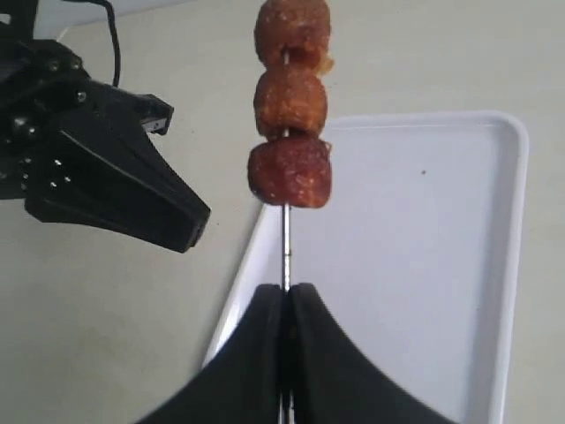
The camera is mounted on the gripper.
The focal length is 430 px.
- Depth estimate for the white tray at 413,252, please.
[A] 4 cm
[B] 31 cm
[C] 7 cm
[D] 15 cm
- B
